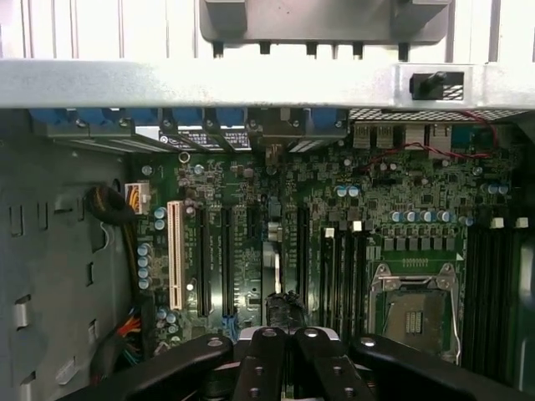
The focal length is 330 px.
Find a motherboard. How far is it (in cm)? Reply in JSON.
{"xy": [357, 225], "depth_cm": 25.2}
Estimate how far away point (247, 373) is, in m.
0.08
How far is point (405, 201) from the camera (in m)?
0.27
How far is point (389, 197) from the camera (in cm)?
27.0
